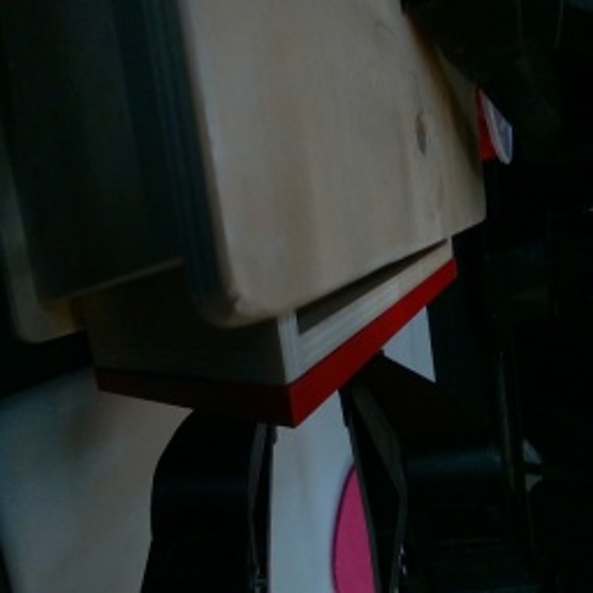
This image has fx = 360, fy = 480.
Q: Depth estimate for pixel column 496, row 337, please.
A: 517 millimeters
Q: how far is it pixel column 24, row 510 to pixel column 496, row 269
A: 509 millimeters
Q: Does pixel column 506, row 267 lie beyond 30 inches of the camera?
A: no
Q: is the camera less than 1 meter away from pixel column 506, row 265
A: yes
